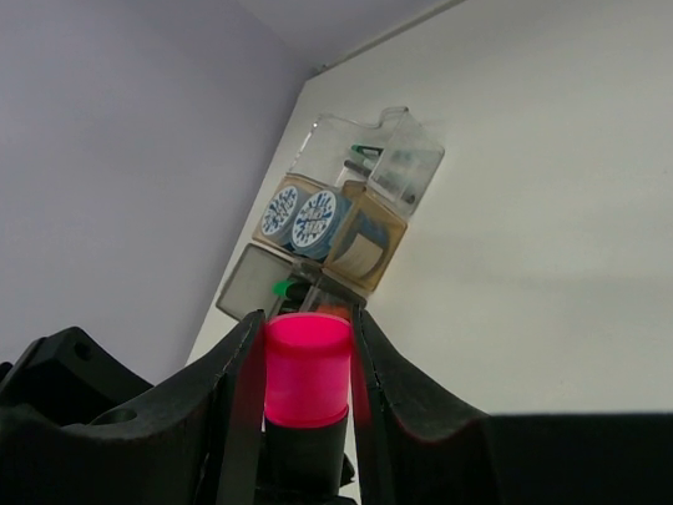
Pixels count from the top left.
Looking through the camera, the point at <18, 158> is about 22.8 in away.
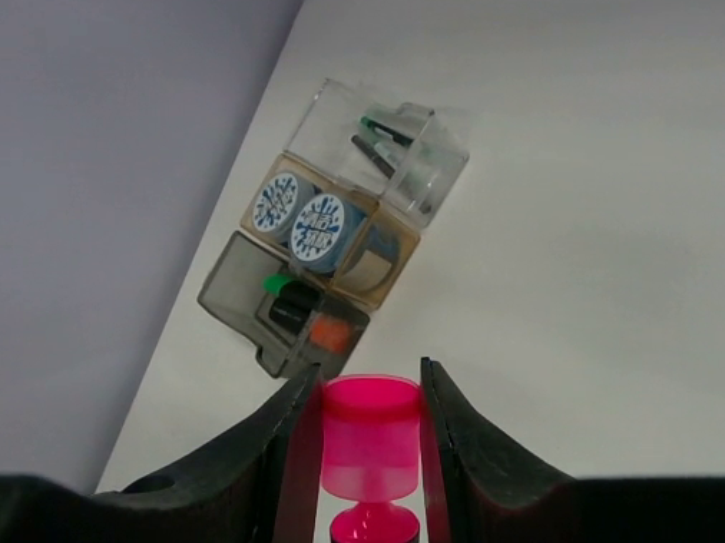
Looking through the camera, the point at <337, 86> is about 21.4 in away.
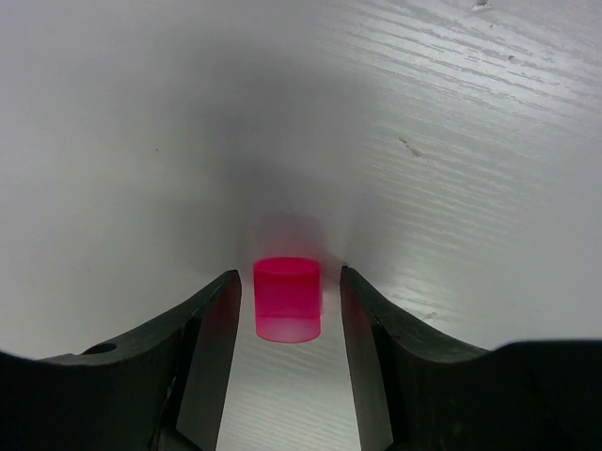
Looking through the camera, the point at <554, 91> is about 4.6 in away.
